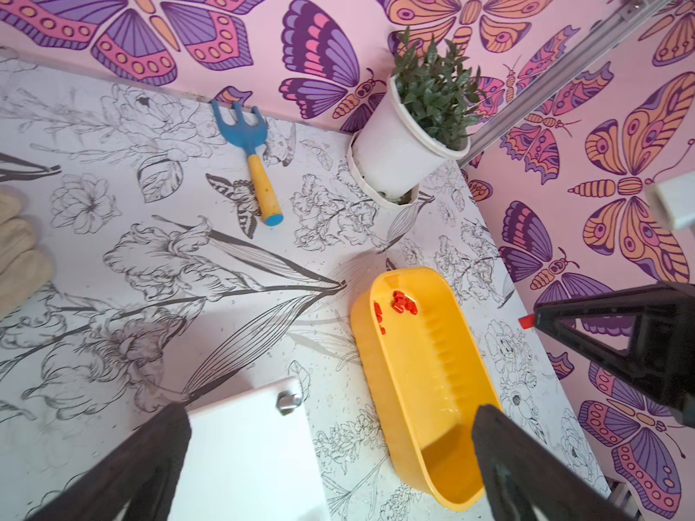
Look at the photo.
In the gripper's forward direction, the gap from the tips to the tray at [429, 380] measures 23.9 centimeters.
Centering the tool tip on the tray at [429, 380] calls for a sideways translation of 14.1 centimeters right.
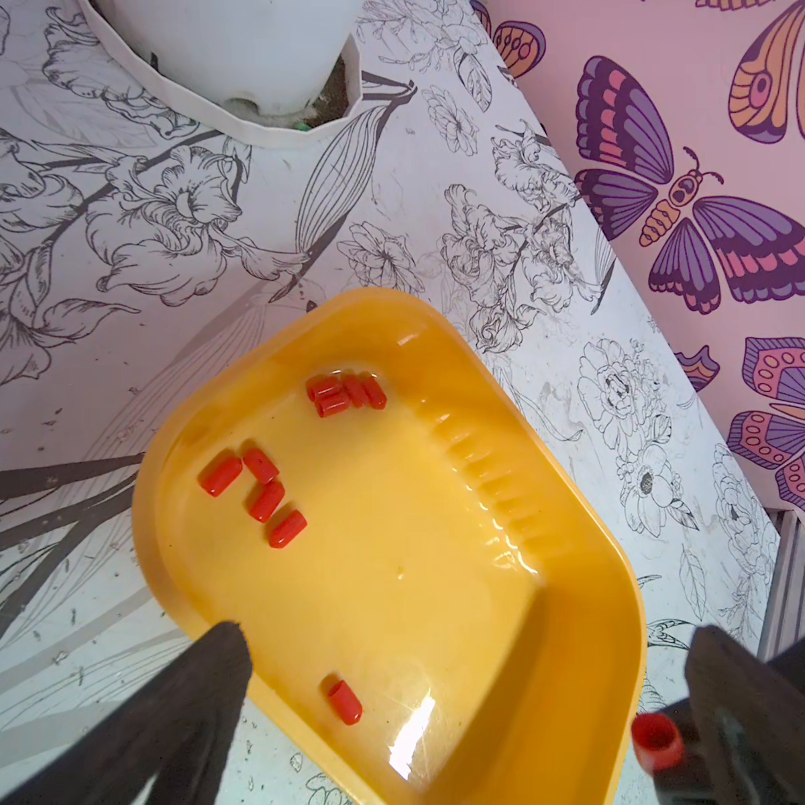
In the gripper's forward direction, the gap from the tips to the yellow tray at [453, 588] measures 12.7 centimeters.
Centering the tool tip on the yellow tray calls for a sideways translation of 0.9 centimeters left.
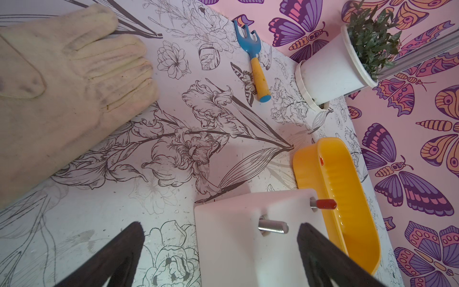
In the gripper's forward direction, the gap from the tips to the yellow handle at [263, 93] measures 28.4 centimeters.
Centering the tool tip on the yellow handle calls for a sideways translation of 8.9 centimeters right.
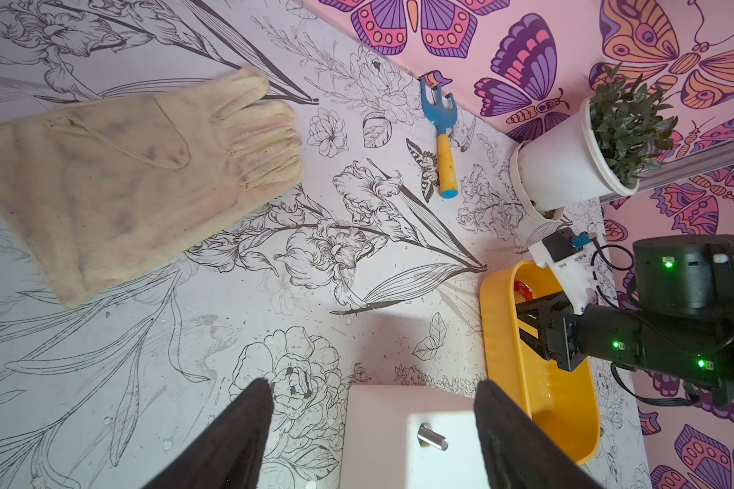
In the gripper's forward direction, the gap from the tips to the yellow handle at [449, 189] measures 33.3 centimeters.
Centering the tool tip on the yellow handle calls for a sideways translation of 11.1 centimeters right.
